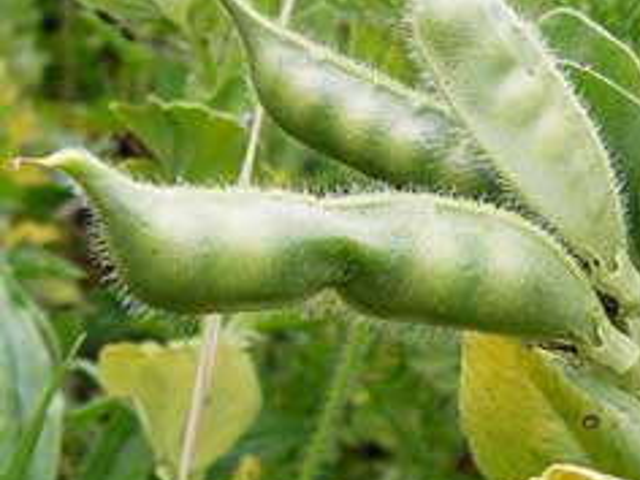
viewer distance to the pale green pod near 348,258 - 0.215 m
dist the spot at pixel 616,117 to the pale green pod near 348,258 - 0.036 m
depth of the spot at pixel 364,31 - 0.297 m
